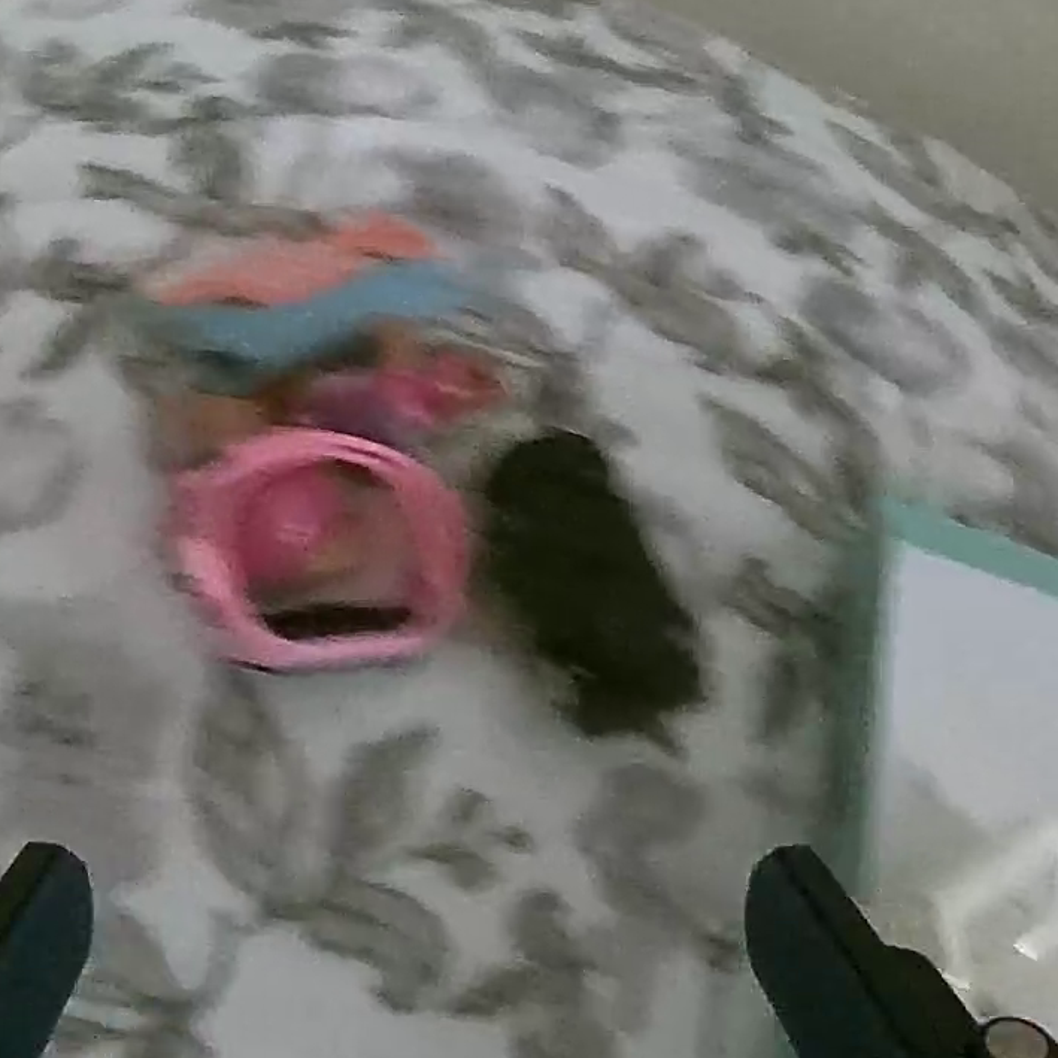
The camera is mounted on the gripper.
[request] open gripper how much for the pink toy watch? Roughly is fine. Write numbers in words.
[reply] Seven centimetres.
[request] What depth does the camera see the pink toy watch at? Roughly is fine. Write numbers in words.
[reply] Nineteen centimetres.
